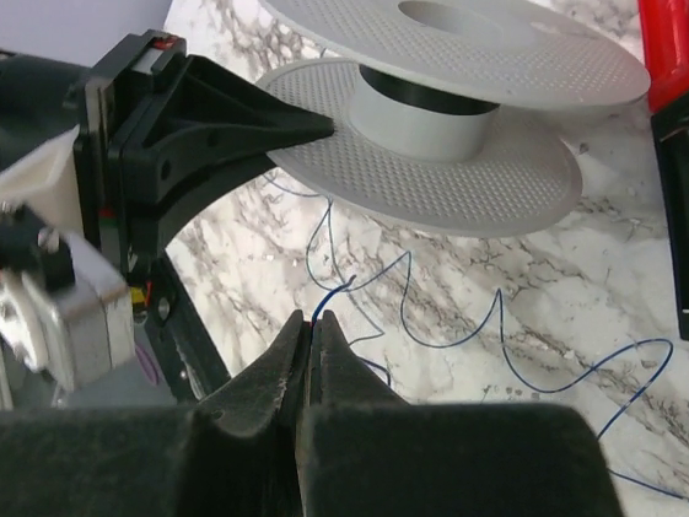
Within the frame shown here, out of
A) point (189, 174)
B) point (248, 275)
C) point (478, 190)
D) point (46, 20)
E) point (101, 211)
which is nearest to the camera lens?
point (101, 211)

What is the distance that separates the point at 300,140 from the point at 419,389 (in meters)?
0.239

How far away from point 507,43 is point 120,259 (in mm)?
193

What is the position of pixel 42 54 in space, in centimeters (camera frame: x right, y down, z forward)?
(-46.0, -31.1, 71.7)

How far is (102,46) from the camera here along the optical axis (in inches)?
29.66

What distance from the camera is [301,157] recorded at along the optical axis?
234 millimetres

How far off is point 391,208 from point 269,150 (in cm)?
6.6

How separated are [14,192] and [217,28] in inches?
21.96

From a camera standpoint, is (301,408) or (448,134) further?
(448,134)

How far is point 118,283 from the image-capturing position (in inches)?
5.64

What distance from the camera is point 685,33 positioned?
239 millimetres

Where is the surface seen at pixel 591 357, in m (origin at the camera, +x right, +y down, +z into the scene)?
(0.156, 0.063, 0.304)

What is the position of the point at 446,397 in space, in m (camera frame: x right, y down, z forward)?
(0.079, 0.108, 0.375)

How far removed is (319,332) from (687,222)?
0.219 meters

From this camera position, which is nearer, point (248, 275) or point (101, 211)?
point (101, 211)

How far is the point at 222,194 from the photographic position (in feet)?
0.744

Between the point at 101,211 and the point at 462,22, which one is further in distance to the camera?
the point at 462,22

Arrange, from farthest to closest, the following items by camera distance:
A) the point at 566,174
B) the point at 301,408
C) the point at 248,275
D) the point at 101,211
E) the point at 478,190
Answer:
the point at 248,275
the point at 566,174
the point at 478,190
the point at 101,211
the point at 301,408

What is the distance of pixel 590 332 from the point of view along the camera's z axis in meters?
0.305

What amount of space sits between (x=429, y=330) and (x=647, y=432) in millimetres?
159

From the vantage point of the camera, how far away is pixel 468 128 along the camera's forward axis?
0.816 ft

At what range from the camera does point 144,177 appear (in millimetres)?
172

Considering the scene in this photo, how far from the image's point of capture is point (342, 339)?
11.5cm
